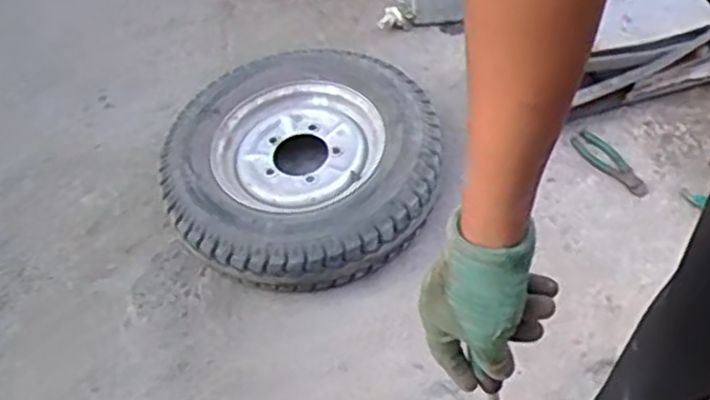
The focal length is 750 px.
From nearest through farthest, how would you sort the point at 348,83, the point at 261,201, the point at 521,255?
the point at 521,255, the point at 261,201, the point at 348,83

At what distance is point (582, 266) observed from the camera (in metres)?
1.336

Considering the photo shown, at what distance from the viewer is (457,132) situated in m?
1.425

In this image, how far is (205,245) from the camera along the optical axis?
1285mm

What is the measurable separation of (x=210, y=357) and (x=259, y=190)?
316 mm

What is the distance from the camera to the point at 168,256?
142.1 cm

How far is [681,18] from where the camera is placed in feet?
4.935

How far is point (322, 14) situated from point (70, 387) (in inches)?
43.39

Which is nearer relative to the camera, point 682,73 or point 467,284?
point 467,284

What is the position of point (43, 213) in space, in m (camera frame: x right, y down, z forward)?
(-0.610, 0.026, 1.471)

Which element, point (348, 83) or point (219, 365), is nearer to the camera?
point (219, 365)

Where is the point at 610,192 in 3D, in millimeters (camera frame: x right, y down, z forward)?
(481, -15, 1414)

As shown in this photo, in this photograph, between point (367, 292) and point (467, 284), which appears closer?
point (467, 284)

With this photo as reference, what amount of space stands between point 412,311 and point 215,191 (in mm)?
413

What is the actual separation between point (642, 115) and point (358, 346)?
2.494 ft

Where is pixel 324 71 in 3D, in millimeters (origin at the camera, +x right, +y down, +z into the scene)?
(-62, -268, 1558)

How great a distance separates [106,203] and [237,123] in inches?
11.94

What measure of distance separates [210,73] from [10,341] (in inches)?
31.97

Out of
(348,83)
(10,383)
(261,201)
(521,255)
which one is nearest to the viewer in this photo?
(521,255)

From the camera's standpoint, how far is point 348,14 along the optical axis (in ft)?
6.145

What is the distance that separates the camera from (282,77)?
1.555 metres

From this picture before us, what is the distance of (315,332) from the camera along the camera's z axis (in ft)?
4.232

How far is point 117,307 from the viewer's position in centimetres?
132.4
